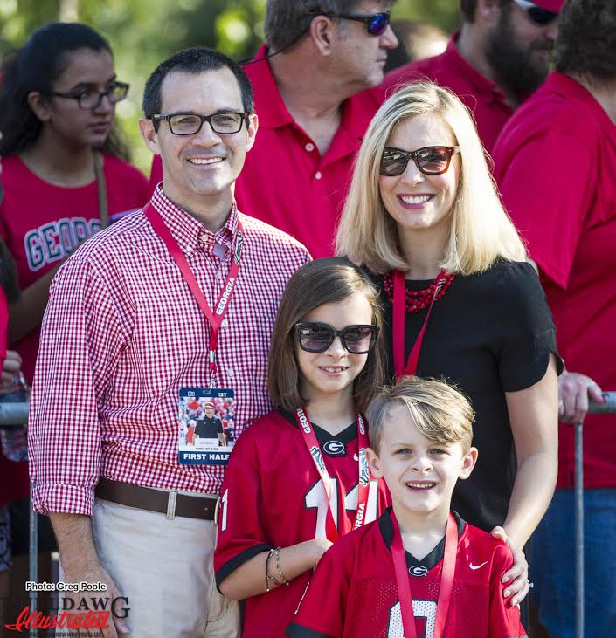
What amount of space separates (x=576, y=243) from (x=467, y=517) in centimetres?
141

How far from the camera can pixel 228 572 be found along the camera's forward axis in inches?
264

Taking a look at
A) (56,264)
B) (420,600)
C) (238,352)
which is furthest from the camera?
(56,264)

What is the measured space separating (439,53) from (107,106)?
273 centimetres

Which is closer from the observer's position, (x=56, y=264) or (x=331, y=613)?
(x=331, y=613)

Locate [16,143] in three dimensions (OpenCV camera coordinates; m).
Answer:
(-1.36, -0.82, 10.69)

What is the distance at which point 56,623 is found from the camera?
727cm

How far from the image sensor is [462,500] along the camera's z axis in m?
7.11

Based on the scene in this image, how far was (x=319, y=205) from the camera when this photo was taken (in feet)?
31.6

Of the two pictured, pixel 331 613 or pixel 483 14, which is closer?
pixel 331 613

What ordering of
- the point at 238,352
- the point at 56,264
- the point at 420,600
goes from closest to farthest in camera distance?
the point at 420,600, the point at 238,352, the point at 56,264

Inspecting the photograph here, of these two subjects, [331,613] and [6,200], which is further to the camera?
[6,200]

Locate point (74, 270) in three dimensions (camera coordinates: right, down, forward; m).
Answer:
(-0.72, -0.15, 7.07)

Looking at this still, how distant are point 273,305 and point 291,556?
1228 mm

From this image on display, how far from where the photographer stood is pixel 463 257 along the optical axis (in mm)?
7168

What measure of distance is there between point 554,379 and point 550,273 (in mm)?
955

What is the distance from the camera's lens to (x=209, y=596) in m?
7.25

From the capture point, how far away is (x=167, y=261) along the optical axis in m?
7.24

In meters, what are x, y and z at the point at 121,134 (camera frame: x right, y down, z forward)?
(-0.97, -0.96, 11.95)

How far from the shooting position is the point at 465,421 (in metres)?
6.47

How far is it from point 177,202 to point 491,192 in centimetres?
102

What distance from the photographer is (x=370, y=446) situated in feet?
22.4

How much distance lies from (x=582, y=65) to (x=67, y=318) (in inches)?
100
